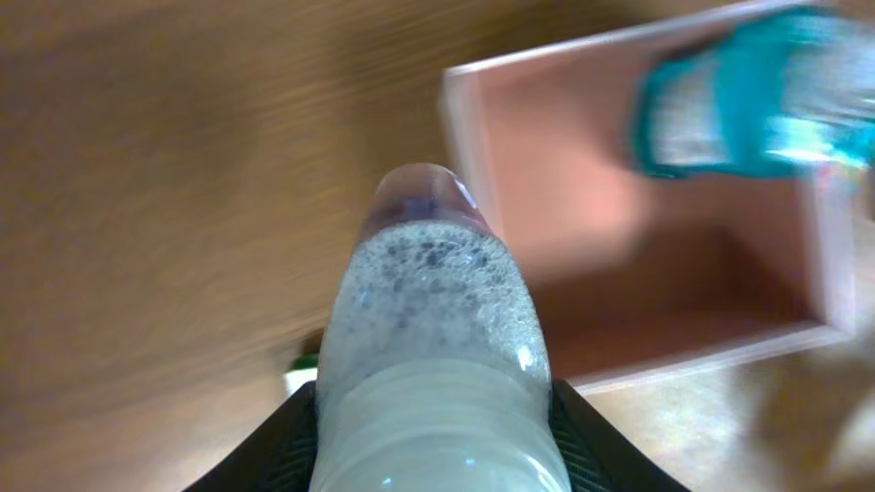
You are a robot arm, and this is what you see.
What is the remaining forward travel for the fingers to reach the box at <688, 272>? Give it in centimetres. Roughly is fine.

23 cm.

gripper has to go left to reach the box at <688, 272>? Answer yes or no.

No.

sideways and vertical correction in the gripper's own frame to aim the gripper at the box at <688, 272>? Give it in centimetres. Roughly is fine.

19 cm to the right / 10 cm down.

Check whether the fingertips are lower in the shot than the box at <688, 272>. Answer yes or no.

Yes.

